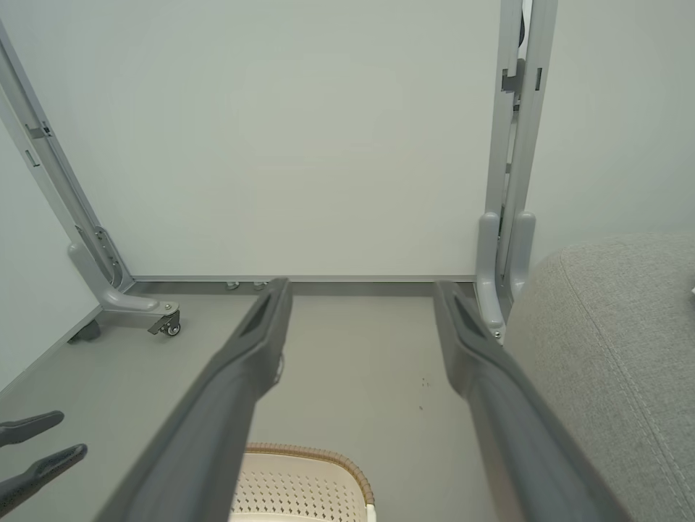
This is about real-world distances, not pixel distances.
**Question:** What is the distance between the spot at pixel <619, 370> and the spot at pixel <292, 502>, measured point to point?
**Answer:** ~468 mm

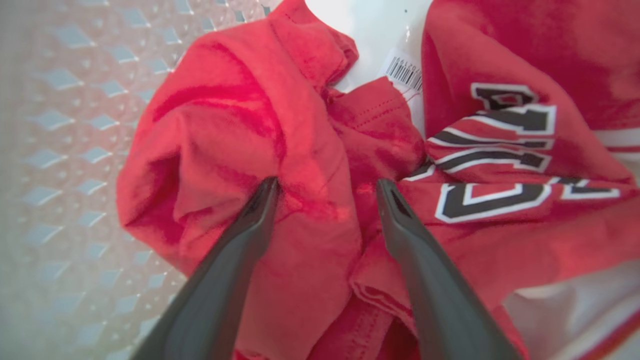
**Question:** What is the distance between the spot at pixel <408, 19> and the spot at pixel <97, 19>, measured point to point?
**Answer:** ~179 mm

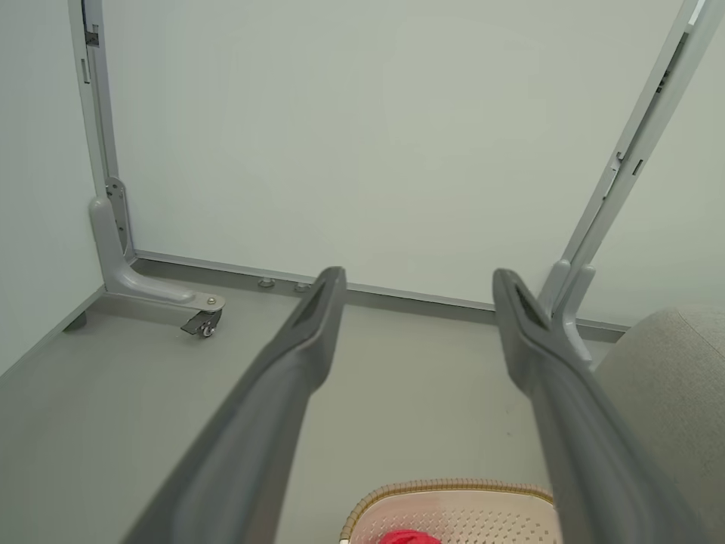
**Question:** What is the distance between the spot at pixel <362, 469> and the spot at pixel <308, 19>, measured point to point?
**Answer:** ~767 mm

